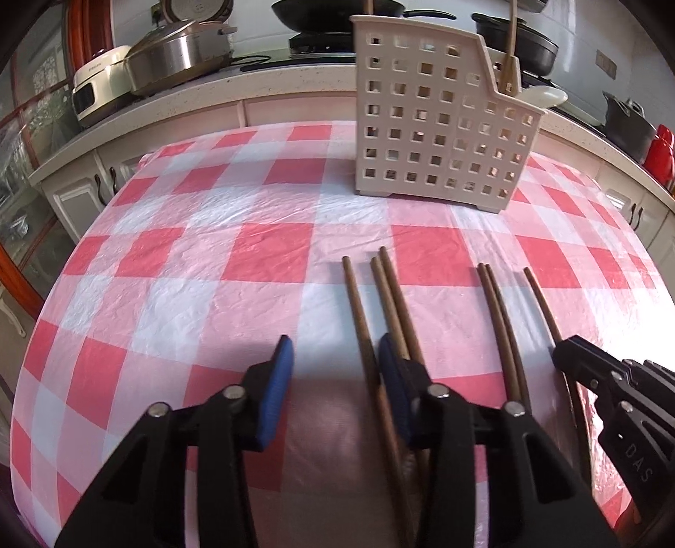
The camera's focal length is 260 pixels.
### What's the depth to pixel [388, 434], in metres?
0.099

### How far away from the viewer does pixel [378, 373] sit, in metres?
0.120

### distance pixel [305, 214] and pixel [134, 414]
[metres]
0.182

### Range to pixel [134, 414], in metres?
0.098

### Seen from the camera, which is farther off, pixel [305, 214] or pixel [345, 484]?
pixel [305, 214]

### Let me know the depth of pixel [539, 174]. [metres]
0.278

